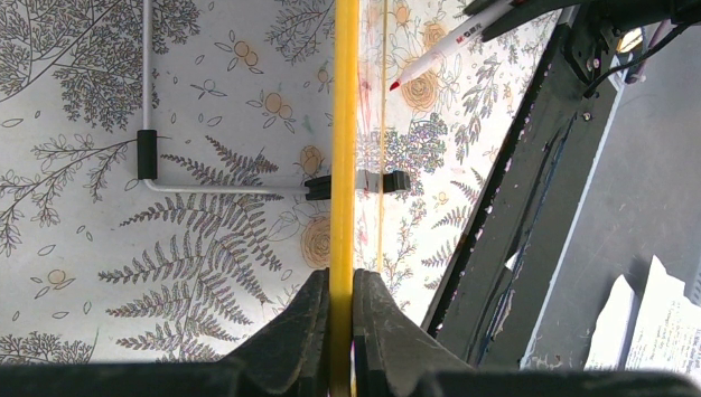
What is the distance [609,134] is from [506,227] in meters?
0.211

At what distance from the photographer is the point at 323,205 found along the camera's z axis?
328 mm

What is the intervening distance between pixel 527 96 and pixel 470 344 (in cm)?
24.1

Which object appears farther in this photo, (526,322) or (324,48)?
(526,322)

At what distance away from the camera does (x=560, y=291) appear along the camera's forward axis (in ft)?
1.614

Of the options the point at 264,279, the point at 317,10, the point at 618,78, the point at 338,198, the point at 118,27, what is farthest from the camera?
the point at 618,78

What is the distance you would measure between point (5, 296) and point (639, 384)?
27.0cm

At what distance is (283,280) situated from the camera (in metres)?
0.311

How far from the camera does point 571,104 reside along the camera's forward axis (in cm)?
50.4

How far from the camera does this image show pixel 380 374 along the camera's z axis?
6.8 centimetres

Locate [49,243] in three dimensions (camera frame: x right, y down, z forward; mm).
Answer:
(-149, 22, 237)

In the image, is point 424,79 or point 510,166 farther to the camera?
point 510,166

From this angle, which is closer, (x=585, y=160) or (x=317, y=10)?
(x=317, y=10)

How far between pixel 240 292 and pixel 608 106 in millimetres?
470

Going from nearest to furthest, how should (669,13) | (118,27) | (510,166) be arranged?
1. (118,27)
2. (510,166)
3. (669,13)

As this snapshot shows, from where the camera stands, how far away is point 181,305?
0.898ft

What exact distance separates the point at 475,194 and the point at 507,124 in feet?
0.256

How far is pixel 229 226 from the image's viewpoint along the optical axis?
0.290m

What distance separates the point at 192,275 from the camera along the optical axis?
0.277 m

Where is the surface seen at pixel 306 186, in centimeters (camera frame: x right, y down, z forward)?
(-2.9, -0.8, 32.0)

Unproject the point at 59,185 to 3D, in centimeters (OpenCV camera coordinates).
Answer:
(-14.5, -0.7, 24.0)

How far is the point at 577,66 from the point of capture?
0.500 meters

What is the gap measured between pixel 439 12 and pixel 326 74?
12.7 cm
